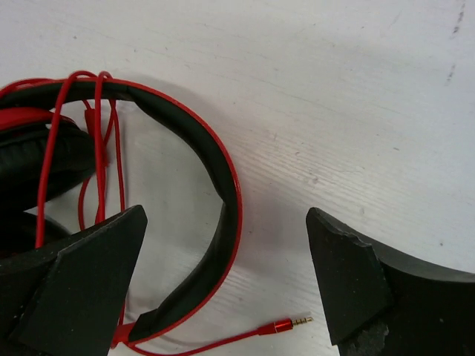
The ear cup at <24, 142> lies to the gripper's left.
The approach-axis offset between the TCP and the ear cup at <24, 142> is 0.033 meters.
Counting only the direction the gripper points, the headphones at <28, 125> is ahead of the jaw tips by 0.044 meters.
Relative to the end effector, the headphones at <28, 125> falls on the left.
